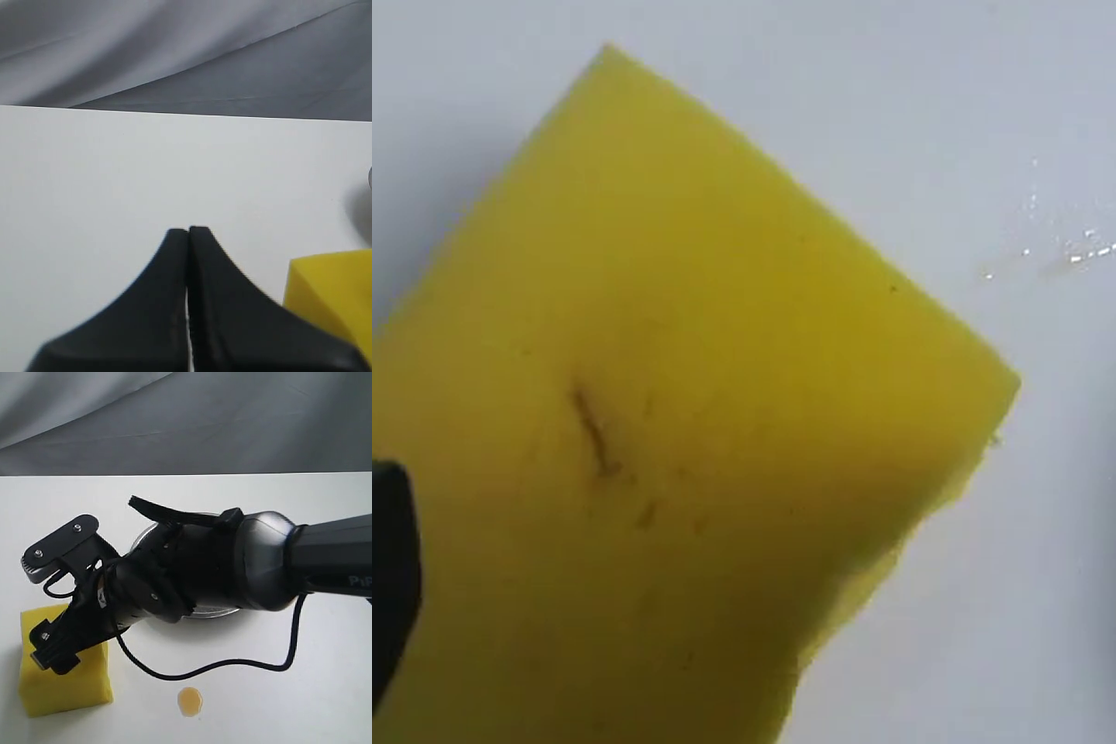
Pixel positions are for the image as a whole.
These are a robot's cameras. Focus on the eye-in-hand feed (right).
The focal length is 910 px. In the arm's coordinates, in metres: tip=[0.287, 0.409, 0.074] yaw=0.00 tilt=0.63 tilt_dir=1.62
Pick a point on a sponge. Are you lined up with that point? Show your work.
Sponge: at (643, 398)
Going straight down, the gripper lands at: (770, 578)
Error right in the picture ~ -0.021 m
Error up in the picture ~ 0.027 m
Picture right, in the arm's axes = (cos(yaw), sin(yaw)) = (cos(0.00), sin(0.00)) = (1.000, 0.000)
Picture up, in the arm's axes = (-sin(yaw), cos(yaw)) = (0.000, 1.000)
Move = error right * picture right + error up * picture up = -0.021 * (1.000, 0.000) + 0.027 * (0.000, 1.000) = (-0.021, 0.027) m
New position = tip + move = (0.287, 0.409) + (-0.021, 0.027) = (0.266, 0.436) m
Distance to move = sqrt((-0.021)**2 + 0.027**2) = 0.034 m
Lined up (within 0.02 m)? 0.034 >= 0.02, so no
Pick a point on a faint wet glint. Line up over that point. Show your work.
Faint wet glint: at (1075, 250)
Going straight down, the gripper lands at: (770, 578)
Error right in the picture ~ 0.076 m
Error up in the picture ~ 0.081 m
Picture right, in the arm's axes = (cos(yaw), sin(yaw)) = (cos(0.00), sin(0.00)) = (1.000, 0.000)
Picture up, in the arm's axes = (-sin(yaw), cos(yaw)) = (0.000, 1.000)
Move = error right * picture right + error up * picture up = 0.076 * (1.000, 0.000) + 0.081 * (0.000, 1.000) = (0.076, 0.081) m
New position = tip + move = (0.287, 0.409) + (0.076, 0.081) = (0.363, 0.490) m
Distance to move = sqrt(0.076**2 + 0.081**2) = 0.111 m
Already lined up (within 0.02 m)? 0.111 >= 0.02, so no
